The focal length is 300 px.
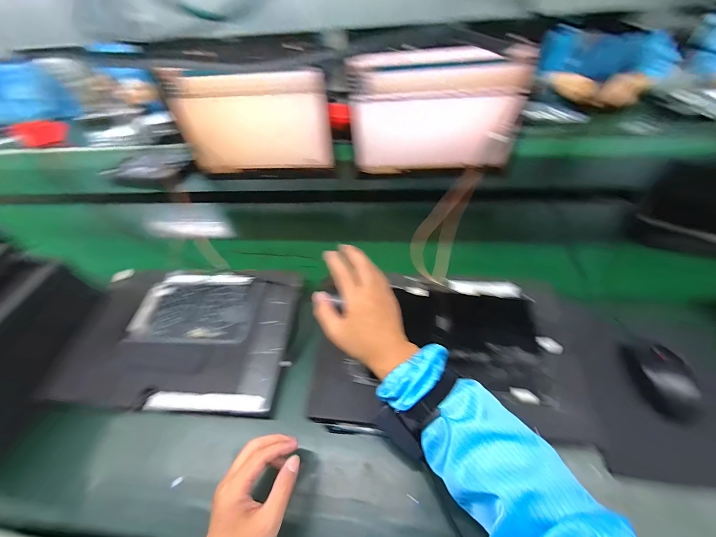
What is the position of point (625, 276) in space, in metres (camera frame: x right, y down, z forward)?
(0.455, 0.014, 0.515)

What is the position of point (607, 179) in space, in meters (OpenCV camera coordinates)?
(0.634, -0.225, 0.771)

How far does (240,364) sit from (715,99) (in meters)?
1.478

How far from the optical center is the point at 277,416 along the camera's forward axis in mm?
466

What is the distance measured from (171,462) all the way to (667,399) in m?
0.680

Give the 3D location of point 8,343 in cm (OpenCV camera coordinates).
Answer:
(-50.1, 10.8, 43.4)

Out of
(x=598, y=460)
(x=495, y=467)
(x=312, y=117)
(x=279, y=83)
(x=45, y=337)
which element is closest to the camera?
(x=495, y=467)

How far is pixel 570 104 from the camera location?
3.385ft

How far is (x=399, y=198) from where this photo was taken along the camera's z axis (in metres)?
0.827

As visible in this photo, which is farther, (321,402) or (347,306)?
(321,402)

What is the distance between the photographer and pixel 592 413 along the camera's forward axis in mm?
419

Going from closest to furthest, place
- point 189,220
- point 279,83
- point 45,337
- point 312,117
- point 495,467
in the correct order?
point 495,467
point 45,337
point 279,83
point 312,117
point 189,220

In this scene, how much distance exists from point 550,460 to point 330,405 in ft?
0.871

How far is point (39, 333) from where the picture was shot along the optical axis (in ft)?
1.563

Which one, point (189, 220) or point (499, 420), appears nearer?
point (499, 420)

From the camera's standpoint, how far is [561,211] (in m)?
0.639

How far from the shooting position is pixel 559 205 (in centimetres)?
64.1

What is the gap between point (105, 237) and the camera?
0.849 metres

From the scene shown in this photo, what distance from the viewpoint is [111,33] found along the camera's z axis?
30.9 centimetres

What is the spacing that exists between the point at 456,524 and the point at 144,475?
40.5 cm

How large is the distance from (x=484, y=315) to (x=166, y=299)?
683mm

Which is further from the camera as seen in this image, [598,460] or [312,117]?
[312,117]

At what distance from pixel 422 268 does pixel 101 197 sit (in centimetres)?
87.2
